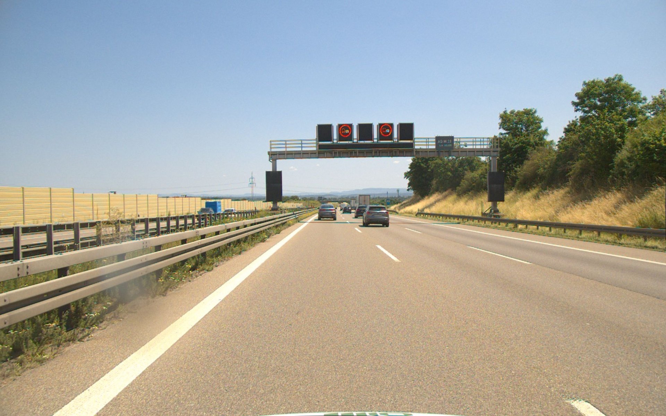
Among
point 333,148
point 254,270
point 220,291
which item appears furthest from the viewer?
point 333,148

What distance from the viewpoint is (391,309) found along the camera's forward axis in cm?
820

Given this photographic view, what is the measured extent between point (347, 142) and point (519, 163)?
23.8m

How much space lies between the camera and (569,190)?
150ft

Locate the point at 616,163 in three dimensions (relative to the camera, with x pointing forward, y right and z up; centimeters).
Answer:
(3810, 1889, 264)

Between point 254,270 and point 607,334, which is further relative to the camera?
point 254,270

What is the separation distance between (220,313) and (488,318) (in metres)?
3.70

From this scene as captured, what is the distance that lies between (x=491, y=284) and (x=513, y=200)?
47262 mm

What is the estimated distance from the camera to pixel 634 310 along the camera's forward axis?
8340 millimetres

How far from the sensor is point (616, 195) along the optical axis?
36.7 meters

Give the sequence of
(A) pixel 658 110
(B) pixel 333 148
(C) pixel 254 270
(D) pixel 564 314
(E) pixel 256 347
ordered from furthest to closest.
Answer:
(B) pixel 333 148, (A) pixel 658 110, (C) pixel 254 270, (D) pixel 564 314, (E) pixel 256 347

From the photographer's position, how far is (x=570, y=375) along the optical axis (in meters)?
5.12

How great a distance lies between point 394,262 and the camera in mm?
15047

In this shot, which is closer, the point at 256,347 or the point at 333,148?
the point at 256,347

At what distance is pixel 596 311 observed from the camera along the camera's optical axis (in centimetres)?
824

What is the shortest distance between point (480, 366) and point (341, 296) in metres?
4.26

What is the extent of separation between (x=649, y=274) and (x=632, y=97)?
4192cm

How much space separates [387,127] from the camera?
52.4m

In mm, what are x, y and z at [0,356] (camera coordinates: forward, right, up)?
(5125, -3090, -1325)

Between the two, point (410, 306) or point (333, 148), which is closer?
point (410, 306)

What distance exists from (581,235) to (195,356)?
85.9 ft

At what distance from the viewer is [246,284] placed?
35.0 feet

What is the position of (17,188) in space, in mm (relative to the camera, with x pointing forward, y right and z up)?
(50125, -28702, 1406)
